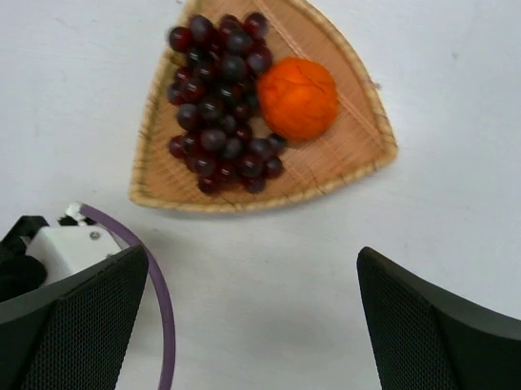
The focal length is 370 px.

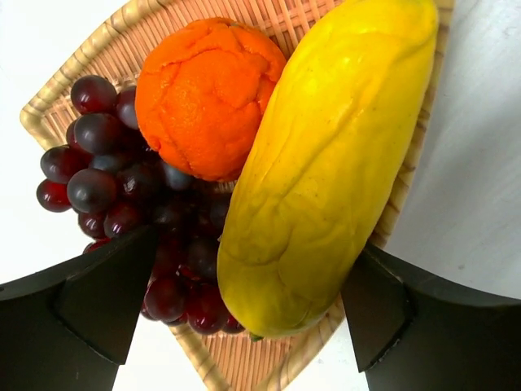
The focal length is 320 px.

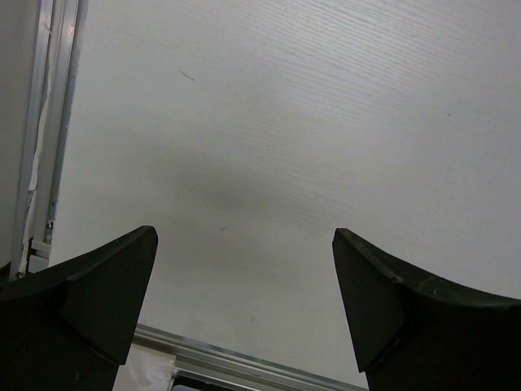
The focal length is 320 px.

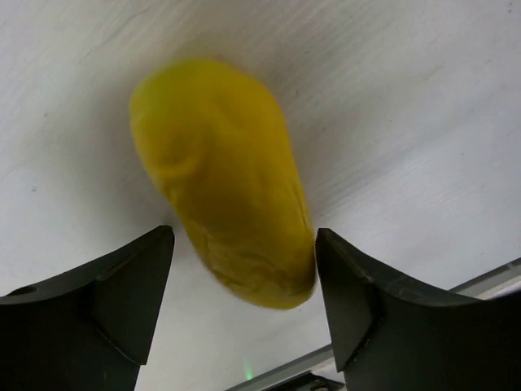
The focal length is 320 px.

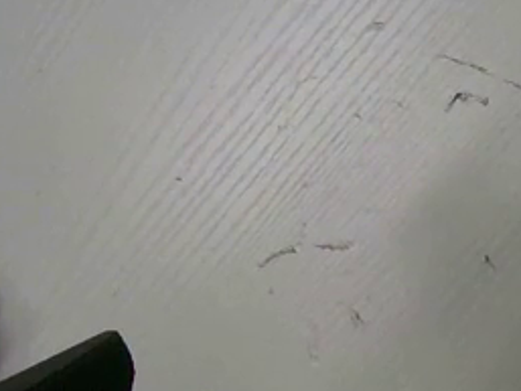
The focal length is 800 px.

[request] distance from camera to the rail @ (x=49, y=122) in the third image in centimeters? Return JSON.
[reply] {"estimate_cm": 28.2}
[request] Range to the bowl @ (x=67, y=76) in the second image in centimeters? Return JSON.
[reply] {"estimate_cm": 18.1}
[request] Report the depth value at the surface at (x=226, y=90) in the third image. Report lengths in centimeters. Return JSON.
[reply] {"estimate_cm": 26.1}
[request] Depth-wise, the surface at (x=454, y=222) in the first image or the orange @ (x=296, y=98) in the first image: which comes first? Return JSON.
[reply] {"estimate": "orange @ (x=296, y=98) in the first image"}
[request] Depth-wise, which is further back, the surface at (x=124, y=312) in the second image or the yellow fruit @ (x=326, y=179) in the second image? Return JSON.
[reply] {"estimate": "surface at (x=124, y=312) in the second image"}
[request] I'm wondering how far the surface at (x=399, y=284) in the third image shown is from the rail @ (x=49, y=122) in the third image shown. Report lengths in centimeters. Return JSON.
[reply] {"estimate_cm": 31.1}
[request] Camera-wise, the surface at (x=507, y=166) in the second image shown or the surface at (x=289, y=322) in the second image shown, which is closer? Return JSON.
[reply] {"estimate": "surface at (x=289, y=322) in the second image shown"}
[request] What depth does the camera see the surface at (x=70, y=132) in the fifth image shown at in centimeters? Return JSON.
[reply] {"estimate_cm": 31.9}
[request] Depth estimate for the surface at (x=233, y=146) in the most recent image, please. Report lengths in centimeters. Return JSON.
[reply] {"estimate_cm": 29.4}
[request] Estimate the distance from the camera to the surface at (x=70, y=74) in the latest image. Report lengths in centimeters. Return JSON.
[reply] {"estimate_cm": 31.8}
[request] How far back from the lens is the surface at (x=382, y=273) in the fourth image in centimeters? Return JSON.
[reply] {"estimate_cm": 8.9}
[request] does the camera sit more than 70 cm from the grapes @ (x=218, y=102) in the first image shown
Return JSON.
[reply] {"estimate": false}
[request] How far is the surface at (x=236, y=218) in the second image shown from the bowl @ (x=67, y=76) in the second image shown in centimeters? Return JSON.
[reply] {"estimate_cm": 14.5}
